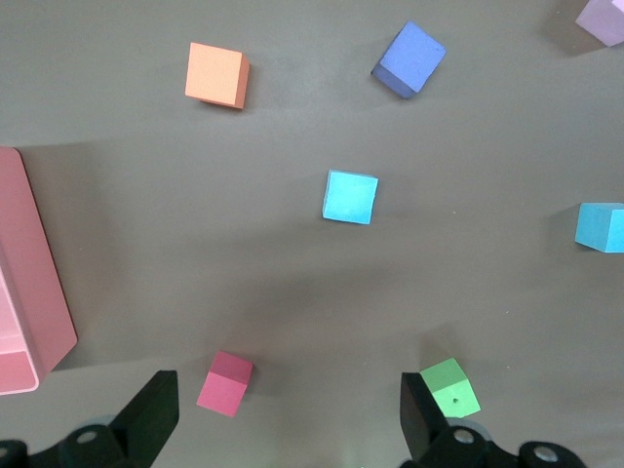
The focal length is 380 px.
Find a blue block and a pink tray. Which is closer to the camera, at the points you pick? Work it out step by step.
Blue block: at (406, 65), depth ≈ 44.4 cm
Pink tray: at (37, 335), depth ≈ 49.1 cm
Depths: 44.4 < 49.1
Answer: blue block
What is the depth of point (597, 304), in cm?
59.0
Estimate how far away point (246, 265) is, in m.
0.56
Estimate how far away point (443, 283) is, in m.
0.57
